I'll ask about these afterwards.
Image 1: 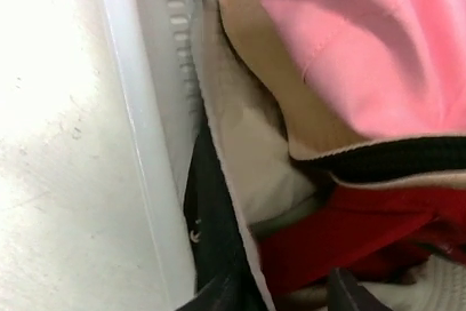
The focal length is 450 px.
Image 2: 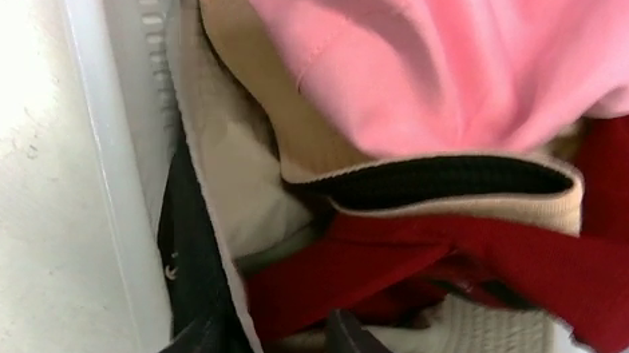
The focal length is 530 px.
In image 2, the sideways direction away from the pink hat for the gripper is left.
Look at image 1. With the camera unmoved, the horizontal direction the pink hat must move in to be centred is left.
